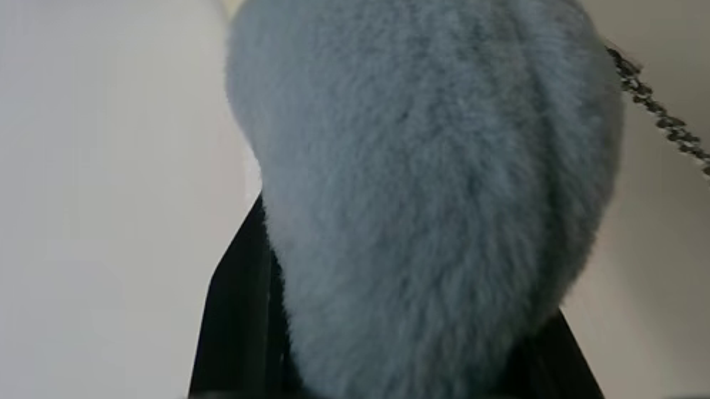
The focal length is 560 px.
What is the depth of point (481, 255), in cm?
5.8
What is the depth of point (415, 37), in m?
0.06
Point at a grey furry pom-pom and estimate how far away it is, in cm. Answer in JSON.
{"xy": [422, 170], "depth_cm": 5.7}
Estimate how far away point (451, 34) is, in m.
0.06
